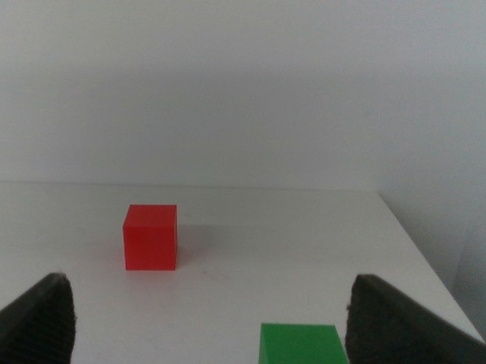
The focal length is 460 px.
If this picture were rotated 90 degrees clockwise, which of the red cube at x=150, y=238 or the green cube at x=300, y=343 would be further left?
the green cube
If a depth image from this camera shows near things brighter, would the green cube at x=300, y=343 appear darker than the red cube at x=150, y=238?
no
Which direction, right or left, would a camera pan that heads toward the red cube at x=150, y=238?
left
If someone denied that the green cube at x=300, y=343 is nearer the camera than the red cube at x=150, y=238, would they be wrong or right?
wrong
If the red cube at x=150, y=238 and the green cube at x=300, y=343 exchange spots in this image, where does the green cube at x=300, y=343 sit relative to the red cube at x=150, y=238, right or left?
left
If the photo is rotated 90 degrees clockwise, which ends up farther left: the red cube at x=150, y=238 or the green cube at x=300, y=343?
the green cube
